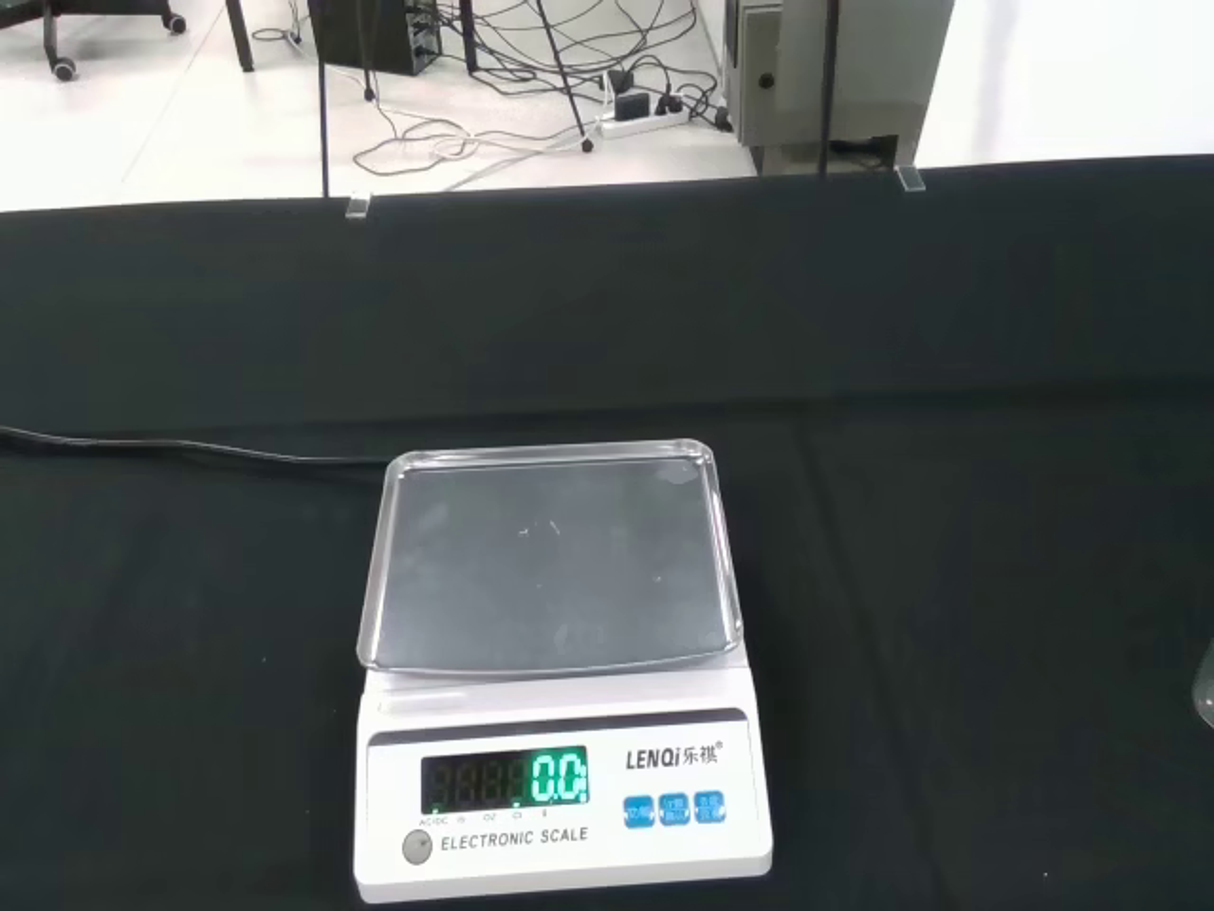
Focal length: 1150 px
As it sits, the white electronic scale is 7.0 cm tall.
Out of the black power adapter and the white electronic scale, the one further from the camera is the black power adapter.
